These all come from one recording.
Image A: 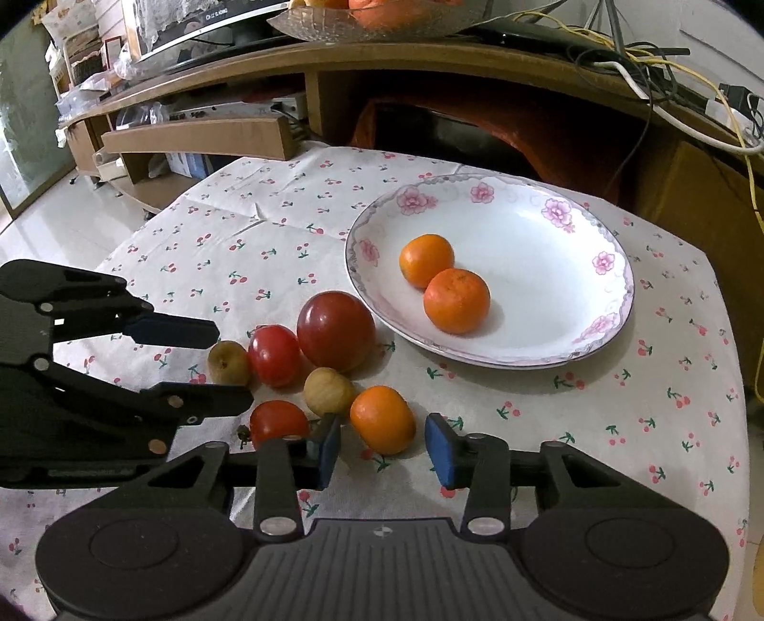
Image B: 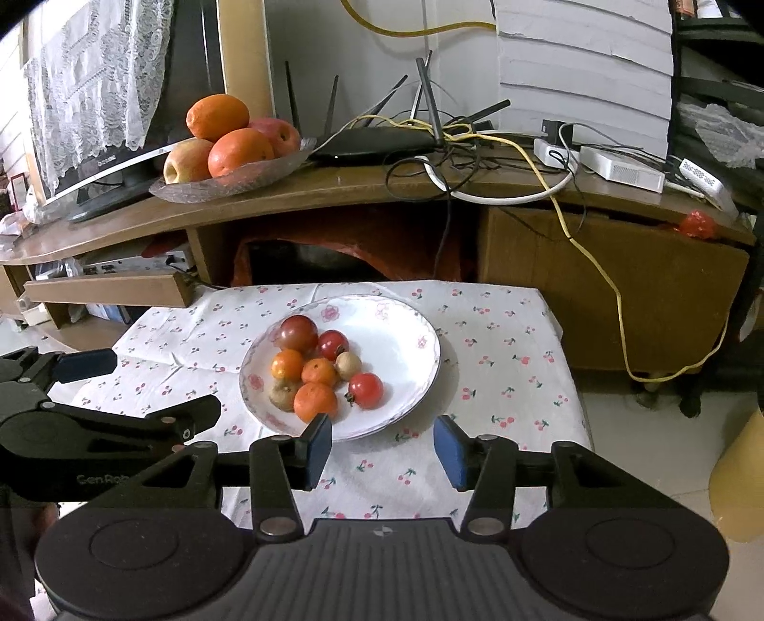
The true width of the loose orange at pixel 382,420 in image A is twenty-six millimetres.
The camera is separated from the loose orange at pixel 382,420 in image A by one hundred forty-six millimetres.
